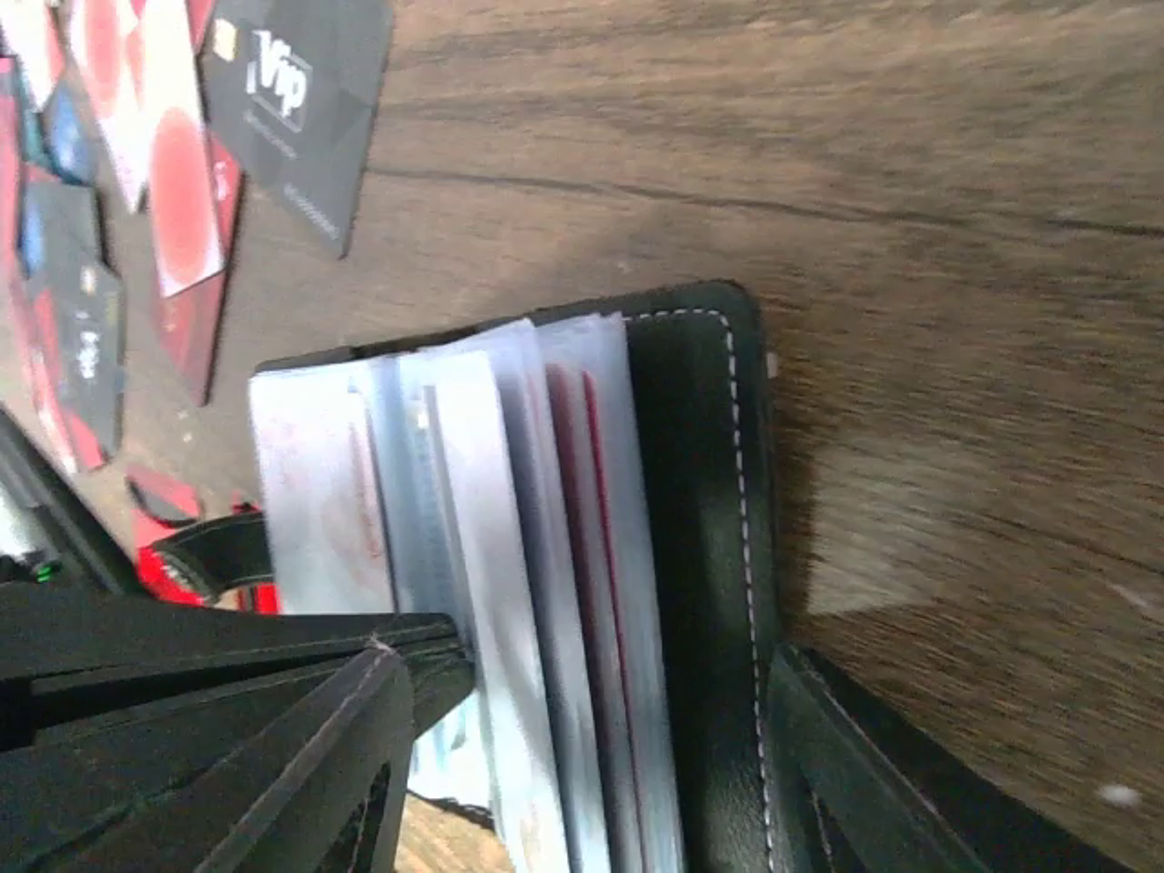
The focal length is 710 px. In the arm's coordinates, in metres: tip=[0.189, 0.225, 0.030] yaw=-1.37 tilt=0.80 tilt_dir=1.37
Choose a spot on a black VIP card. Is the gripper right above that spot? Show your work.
Black VIP card: at (293, 68)
Where the gripper would land: (637, 667)
Gap right in the picture ≈ -0.109 m
Gap up in the picture ≈ 0.109 m
Picture right, in the arm's axes = (cos(yaw), sin(yaw)) = (cos(-1.37), sin(-1.37)) = (0.199, -0.980)
Picture up, in the arm's axes = (-sin(yaw), cos(yaw)) = (0.980, 0.199)
Move = gap right × picture right + gap up × picture up = -0.109 × (0.199, -0.980) + 0.109 × (0.980, 0.199) = (0.085, 0.129) m
New position = tip + move = (0.189, 0.225) + (0.085, 0.129) = (0.274, 0.354) m
Distance to move = √(0.085² + 0.129²) = 0.154 m
Lined up (within 0.02 m)? 0.154 ≥ 0.02, so no
